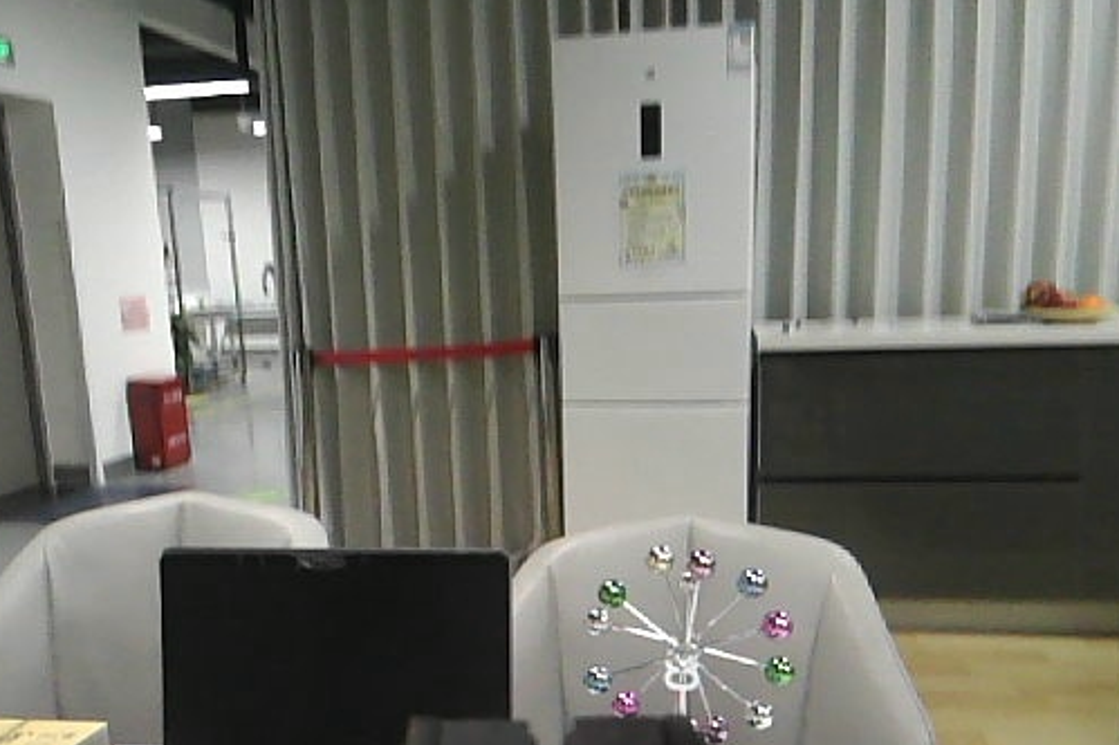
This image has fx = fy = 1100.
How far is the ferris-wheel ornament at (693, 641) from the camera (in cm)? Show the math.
Real size: about 16.7 cm
Opposite edges: (589, 612), (794, 670)
Size in pixels = sqrt((794 - 589)^2 + (670 - 612)^2) = 213 px
Depth = focal length * real size / size in pixels = 1100 * 16.7 / 213 = 86.2 cm
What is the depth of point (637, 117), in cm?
326.0
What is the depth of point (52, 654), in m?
1.31
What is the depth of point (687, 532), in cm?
120.0
